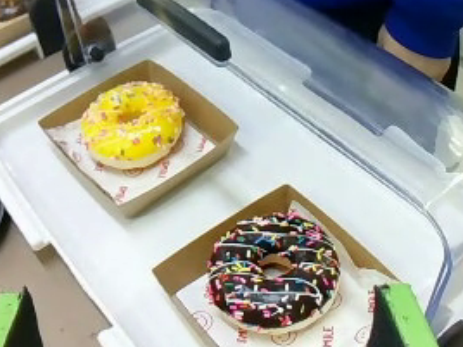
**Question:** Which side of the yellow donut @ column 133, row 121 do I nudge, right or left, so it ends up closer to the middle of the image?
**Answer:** left

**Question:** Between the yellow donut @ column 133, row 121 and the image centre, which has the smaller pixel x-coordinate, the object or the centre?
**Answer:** the object

